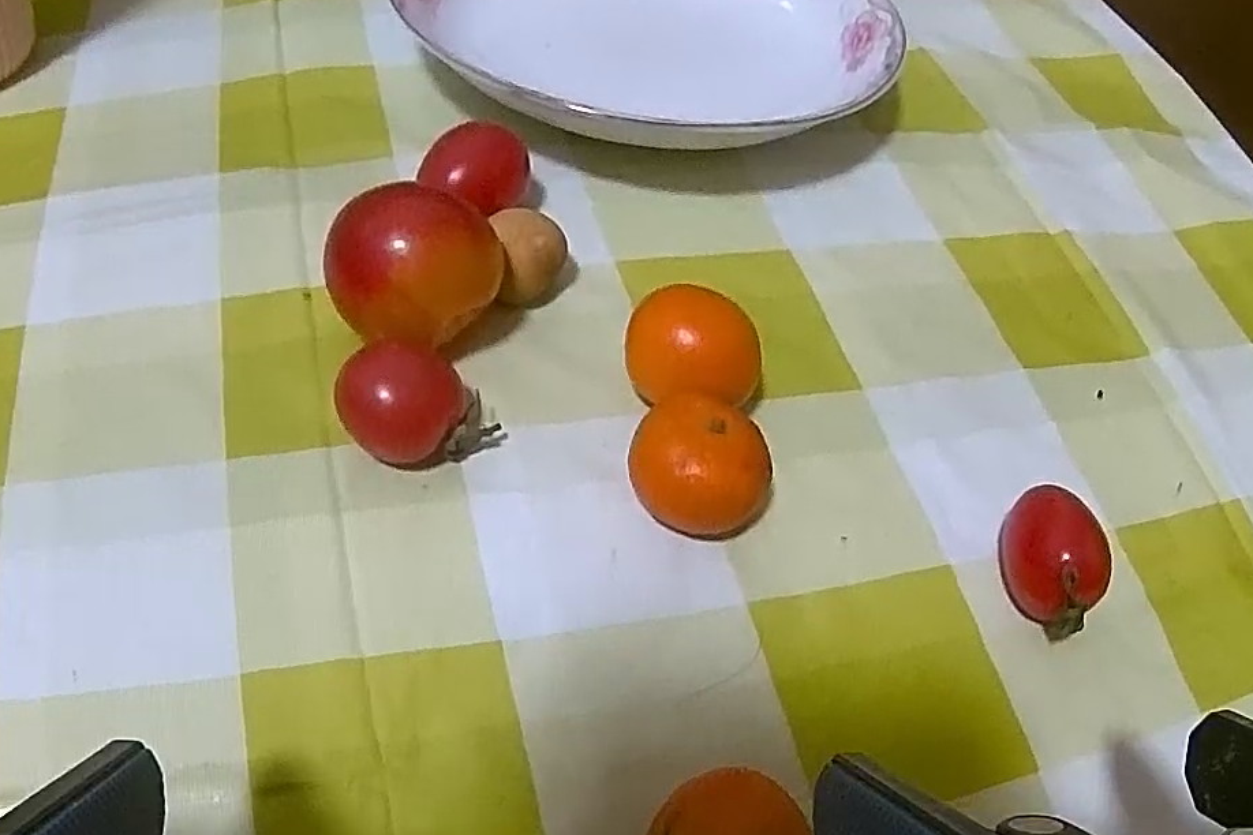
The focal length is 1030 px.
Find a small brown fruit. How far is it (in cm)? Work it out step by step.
Position in the image: (528, 257)
Endpoints: (526, 207), (539, 303)
Size in pixels = √((539 - 526)² + (303 - 207)²) = 97 px
Physical size ≈ 2.6 cm
Distance = focal length × physical size / size in pixels = 1030 × 2.6 / 97 = 27.6 cm
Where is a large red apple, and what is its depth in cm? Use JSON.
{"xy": [412, 264], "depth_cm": 23.3}
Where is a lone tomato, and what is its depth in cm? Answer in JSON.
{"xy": [1054, 554], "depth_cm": 21.2}
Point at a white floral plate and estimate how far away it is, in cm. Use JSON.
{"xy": [840, 56], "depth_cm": 32.7}
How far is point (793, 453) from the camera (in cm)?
25.0
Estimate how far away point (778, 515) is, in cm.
23.9
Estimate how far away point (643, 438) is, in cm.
22.5
